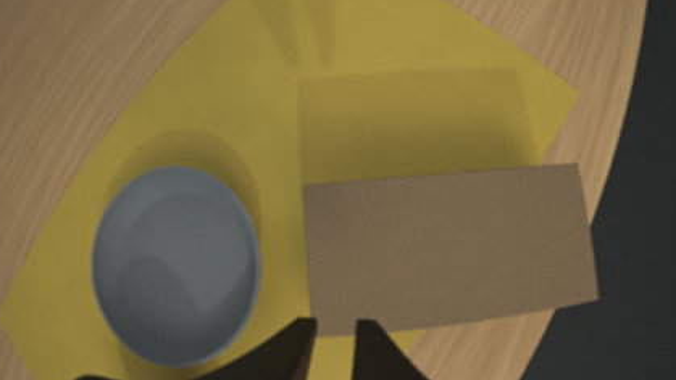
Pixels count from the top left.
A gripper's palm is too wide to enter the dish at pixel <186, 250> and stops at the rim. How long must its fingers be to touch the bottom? About 1.9 cm
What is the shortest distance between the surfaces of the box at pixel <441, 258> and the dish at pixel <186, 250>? About 3.2 cm
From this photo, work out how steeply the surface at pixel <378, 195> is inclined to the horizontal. About 0 degrees
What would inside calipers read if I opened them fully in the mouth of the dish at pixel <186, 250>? About 12.1 cm
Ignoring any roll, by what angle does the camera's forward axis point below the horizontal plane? About 76 degrees
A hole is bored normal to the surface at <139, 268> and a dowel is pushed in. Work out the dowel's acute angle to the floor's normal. About 0 degrees
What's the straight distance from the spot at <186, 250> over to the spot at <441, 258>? About 16.2 cm
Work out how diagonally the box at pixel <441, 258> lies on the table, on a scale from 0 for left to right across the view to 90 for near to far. About 4 degrees
